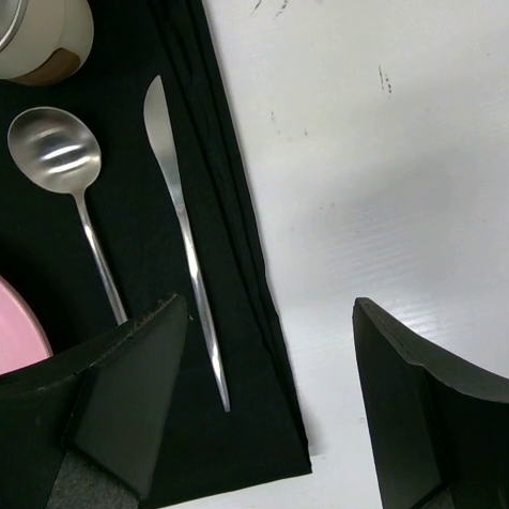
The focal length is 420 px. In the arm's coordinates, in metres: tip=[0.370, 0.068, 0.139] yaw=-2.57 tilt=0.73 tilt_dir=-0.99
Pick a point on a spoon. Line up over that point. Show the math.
Spoon: at (55, 149)
Where the gripper would land: (278, 255)
Error right in the image ≈ -0.126 m
Error up in the image ≈ 0.066 m
Image right, in the arm's axes = (cos(yaw), sin(yaw)) = (cos(-2.57), sin(-2.57)) = (-0.841, -0.541)
Image up, in the arm's axes = (-sin(yaw), cos(yaw)) = (0.541, -0.841)
Move = error right × image right + error up × image up = -0.126 × (-0.841, -0.541) + 0.066 × (0.541, -0.841) = (0.142, 0.013) m
New position = tip + move = (0.370, 0.068) + (0.142, 0.013) = (0.512, 0.081) m
Distance to move = √(0.142² + 0.013²) = 0.143 m
Lined up before the move (within 0.02 m)? 0.143 ≥ 0.02, so no
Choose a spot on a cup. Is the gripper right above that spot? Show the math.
Cup: at (24, 42)
Where the gripper would land: (278, 255)
Error right in the image ≈ -0.107 m
Error up in the image ≈ 0.104 m
Image right, in the arm's axes = (cos(yaw), sin(yaw)) = (cos(-2.57), sin(-2.57)) = (-0.841, -0.541)
Image up, in the arm's axes = (-sin(yaw), cos(yaw)) = (0.541, -0.841)
Move = error right × image right + error up × image up = -0.107 × (-0.841, -0.541) + 0.104 × (0.541, -0.841) = (0.146, -0.030) m
New position = tip + move = (0.370, 0.068) + (0.146, -0.030) = (0.516, 0.038) m
Distance to move = √(0.146² + (-0.030)²) = 0.149 m
Lined up (within 0.02 m)? 0.149 ≥ 0.02, so no
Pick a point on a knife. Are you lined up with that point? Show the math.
Knife: at (157, 118)
Where the gripper would land: (278, 255)
Error right in the image ≈ -0.072 m
Error up in the image ≈ 0.084 m
Image right, in the arm's axes = (cos(yaw), sin(yaw)) = (cos(-2.57), sin(-2.57)) = (-0.841, -0.541)
Image up, in the arm's axes = (-sin(yaw), cos(yaw)) = (0.541, -0.841)
Move = error right × image right + error up × image up = -0.072 × (-0.841, -0.541) + 0.084 × (0.541, -0.841) = (0.106, -0.032) m
New position = tip + move = (0.370, 0.068) + (0.106, -0.032) = (0.476, 0.036) m
Distance to move = √(0.106² + (-0.032)²) = 0.111 m
Lined up (within 0.02 m)? 0.111 ≥ 0.02, so no
